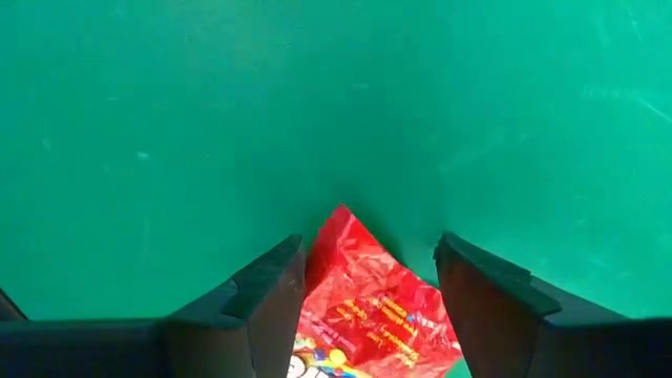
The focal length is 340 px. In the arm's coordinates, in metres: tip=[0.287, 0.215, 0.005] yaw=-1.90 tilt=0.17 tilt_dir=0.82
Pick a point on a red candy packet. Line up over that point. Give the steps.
Red candy packet: pixel (366, 305)
Where the gripper would land: (375, 246)
Error right in the picture ≈ -0.002 m
Error up in the picture ≈ -0.016 m
Picture right, in the arm's axes = (cos(yaw), sin(yaw)) = (cos(-1.90), sin(-1.90)) = (-0.323, -0.946)
Picture up, in the arm's axes = (-sin(yaw), cos(yaw)) = (0.946, -0.323)
Move = error right × picture right + error up × picture up = -0.002 × (-0.323, -0.946) + (-0.016) × (0.946, -0.323) = (-0.014, 0.007) m
New position = tip + move = (0.287, 0.215) + (-0.014, 0.007) = (0.273, 0.222) m
Distance to move = √((-0.014)² + 0.007²) = 0.016 m
Lined up before the move (within 0.02 m)? 0.016 < 0.02, so yes
